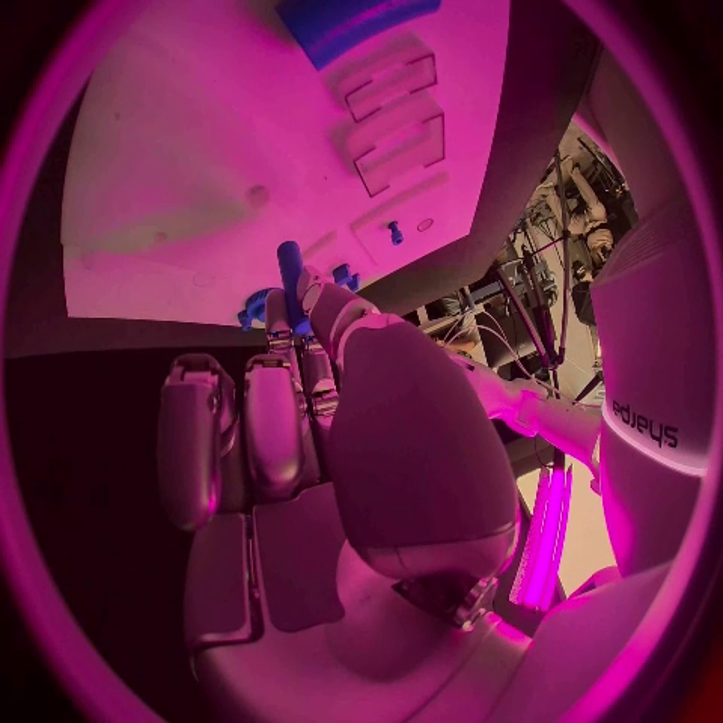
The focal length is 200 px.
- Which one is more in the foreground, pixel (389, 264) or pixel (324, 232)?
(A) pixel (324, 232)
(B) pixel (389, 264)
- (A) pixel (324, 232)
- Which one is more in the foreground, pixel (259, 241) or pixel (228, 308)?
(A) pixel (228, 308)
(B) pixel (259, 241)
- (B) pixel (259, 241)
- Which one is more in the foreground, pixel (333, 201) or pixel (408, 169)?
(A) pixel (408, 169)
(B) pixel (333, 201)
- (A) pixel (408, 169)
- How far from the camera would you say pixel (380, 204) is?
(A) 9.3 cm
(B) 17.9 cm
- (B) 17.9 cm
